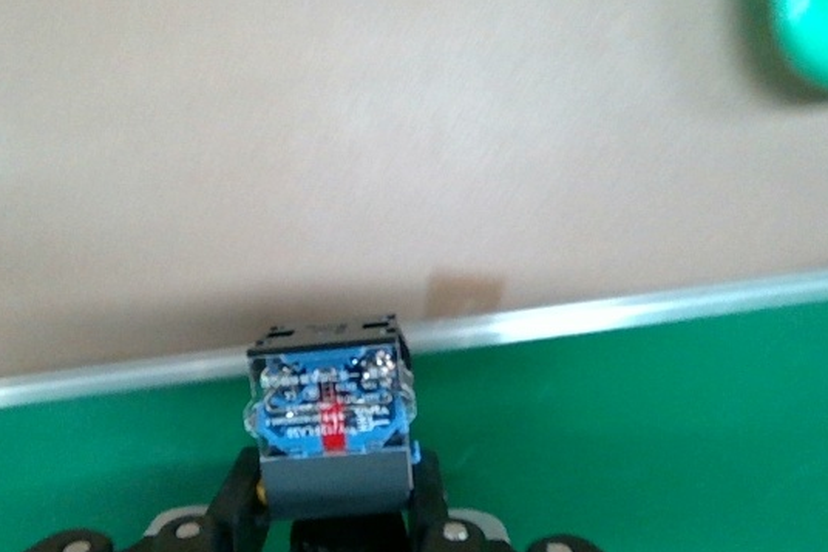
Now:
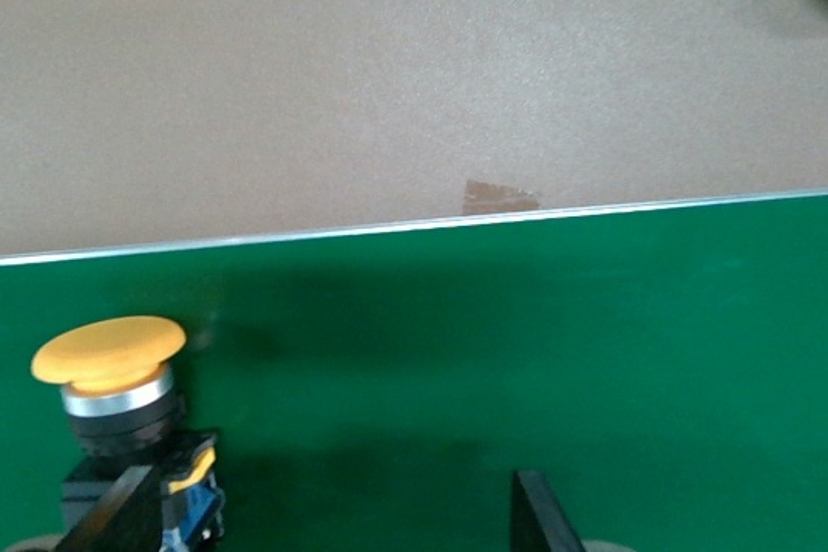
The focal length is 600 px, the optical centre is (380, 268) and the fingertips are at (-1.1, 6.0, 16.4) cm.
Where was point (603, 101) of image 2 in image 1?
[558, 189]
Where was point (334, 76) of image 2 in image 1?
[291, 172]
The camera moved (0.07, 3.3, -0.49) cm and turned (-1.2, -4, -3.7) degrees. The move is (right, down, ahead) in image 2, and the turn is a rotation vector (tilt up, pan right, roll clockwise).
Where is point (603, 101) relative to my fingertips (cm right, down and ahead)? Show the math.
In image 1: (558, 189)
Lens distortion: small
Without the rotation = (558, 189) rotated by (1.2, 4, 3.7) degrees = (610, 187)
Disparity in y = 187 - 101 = 86 px
Pixels from centre = 187 - 268 = -81 px
Depth = (focal length * move down - pixels from centre * move ahead) / disparity = (600 * 3.3 - (-81) * (-0.49)) / 86 = (1980 - 39.69) / 86 = 1940.31 / 86 = 22.6 cm
Right of the camera = (x - centre x) * depth / focal length = (603 - 380) * 22.6 / 600 = 8.4 cm
Down from the camera = (y - centre y) * depth / focal length = (101 - 268) * 22.6 / 600 = -6.3 cm
Offset = (right, down, depth) - fingertips = (8.4, -6.3, 22.6) - (-1.1, 6.0, 16.4) = (9.5, -12.3, 6.2) cm
Between the fingers? no
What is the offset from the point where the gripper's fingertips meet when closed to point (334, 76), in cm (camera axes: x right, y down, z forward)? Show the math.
In image 1: (291, 172)
Lens distortion: small
Without the rotation = (291, 172) rotated by (1.2, 4, 3.7) degrees = (340, 156)
Disparity in y = 156 - 76 = 80 px
Pixels from centre = 156 - 268 = -112 px
Depth = (focal length * move down - pixels from centre * move ahead) / disparity = (600 * 3.3 - (-112) * (-0.49)) / 80 = (1980 - 54.88) / 80 = 1925.12 / 80 = 24.1 cm
Right of the camera = (x - centre x) * depth / focal length = (334 - 380) * 24.1 / 600 = -1.8 cm
Down from the camera = (y - centre y) * depth / focal length = (76 - 268) * 24.1 / 600 = -7.7 cm
Offset = (right, down, depth) - fingertips = (-1.8, -7.7, 24.1) - (-1.1, 6.0, 16.4) = (-0.7, -13.7, 7.7) cm
Between the fingers? no
